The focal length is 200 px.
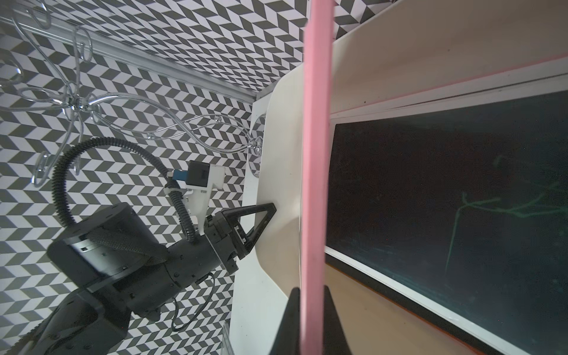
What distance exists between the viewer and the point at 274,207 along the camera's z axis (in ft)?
1.020

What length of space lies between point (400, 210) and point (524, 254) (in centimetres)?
7.6

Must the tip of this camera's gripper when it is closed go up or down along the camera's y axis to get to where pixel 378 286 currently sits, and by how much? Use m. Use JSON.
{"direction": "down", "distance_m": 0.045}

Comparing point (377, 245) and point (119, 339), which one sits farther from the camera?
point (119, 339)

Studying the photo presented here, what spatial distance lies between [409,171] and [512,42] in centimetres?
10.0

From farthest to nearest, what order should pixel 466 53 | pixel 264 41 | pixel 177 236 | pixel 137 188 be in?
pixel 177 236 > pixel 137 188 > pixel 264 41 > pixel 466 53

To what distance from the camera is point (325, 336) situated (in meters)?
0.063

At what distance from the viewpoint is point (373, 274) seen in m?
0.197

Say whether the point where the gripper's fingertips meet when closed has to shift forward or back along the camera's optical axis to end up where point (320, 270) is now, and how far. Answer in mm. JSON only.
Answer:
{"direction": "back", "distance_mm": 33}

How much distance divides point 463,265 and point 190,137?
2.118 ft

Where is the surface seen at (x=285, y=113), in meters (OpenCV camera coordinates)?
(-0.008, -0.092, 0.285)

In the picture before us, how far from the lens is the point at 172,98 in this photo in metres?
0.554

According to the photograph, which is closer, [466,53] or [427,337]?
[427,337]

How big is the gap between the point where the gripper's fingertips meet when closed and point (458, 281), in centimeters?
12.9

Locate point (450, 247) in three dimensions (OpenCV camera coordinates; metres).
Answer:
(0.118, 0.045, 0.147)

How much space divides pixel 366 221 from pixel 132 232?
0.862 feet

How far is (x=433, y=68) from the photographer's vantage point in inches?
6.71

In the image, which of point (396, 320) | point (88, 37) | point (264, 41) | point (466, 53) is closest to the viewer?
point (466, 53)

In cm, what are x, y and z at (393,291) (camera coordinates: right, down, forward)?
(9.4, 9.4, 18.2)

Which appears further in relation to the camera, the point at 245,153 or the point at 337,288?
the point at 245,153

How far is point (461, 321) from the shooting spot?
14.0cm

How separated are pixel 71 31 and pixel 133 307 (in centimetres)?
54.0

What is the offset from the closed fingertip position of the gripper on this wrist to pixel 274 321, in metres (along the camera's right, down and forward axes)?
(-0.036, 0.232, 0.335)

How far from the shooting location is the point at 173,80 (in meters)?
0.547

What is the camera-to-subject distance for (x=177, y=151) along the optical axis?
0.583m

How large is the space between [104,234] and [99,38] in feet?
1.596

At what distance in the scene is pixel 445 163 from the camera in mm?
157
